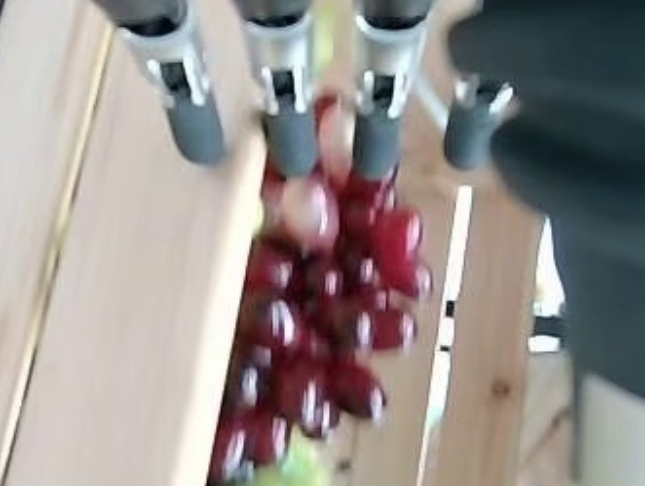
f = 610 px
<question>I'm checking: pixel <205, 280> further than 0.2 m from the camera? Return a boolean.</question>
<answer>false</answer>
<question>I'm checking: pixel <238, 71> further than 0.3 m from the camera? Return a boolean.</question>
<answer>false</answer>
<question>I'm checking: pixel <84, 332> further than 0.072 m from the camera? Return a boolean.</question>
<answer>true</answer>
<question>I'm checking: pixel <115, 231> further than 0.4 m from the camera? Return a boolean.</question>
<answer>false</answer>
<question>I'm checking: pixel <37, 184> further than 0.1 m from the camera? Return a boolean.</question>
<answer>true</answer>
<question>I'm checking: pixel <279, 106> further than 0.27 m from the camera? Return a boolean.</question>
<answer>false</answer>
